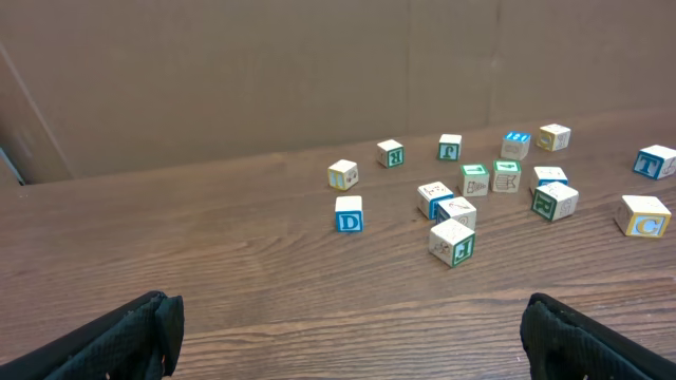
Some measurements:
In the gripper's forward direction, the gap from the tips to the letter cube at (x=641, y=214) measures eight inches.
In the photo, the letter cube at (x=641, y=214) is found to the right of the gripper.
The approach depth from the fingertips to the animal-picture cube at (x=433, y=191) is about eleven inches.
